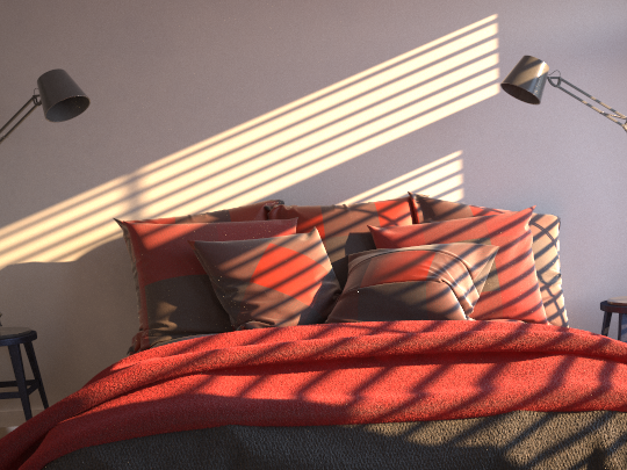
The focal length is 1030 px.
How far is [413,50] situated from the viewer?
4.97 metres

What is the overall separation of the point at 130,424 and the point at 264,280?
4.66 feet

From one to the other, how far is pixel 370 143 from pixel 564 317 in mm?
1257

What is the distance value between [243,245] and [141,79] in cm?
113

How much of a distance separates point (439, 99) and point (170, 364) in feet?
8.06

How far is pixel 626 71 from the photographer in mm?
4993

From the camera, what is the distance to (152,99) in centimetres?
497

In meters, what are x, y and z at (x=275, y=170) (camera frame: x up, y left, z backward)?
(0.31, 0.18, -4.99)

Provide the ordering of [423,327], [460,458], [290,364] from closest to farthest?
[460,458]
[290,364]
[423,327]

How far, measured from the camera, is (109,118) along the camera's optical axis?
4.97 m

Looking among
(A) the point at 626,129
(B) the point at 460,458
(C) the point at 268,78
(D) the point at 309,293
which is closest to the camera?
(B) the point at 460,458

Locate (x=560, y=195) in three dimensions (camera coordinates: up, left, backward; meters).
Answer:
(0.20, -1.22, -5.02)

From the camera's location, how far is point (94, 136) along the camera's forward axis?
4.97 metres

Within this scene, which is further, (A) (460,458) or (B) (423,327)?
(B) (423,327)

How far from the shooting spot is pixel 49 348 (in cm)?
502

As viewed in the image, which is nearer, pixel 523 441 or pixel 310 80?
pixel 523 441

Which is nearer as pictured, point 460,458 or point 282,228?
point 460,458

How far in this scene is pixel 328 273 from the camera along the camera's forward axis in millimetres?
4368

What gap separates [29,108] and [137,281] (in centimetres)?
101

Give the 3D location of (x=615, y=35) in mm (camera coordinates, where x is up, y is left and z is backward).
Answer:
(976, -1476, -4980)

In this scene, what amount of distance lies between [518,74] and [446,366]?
1.79 m

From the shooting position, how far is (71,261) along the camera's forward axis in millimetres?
5002

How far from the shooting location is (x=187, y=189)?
4991 millimetres
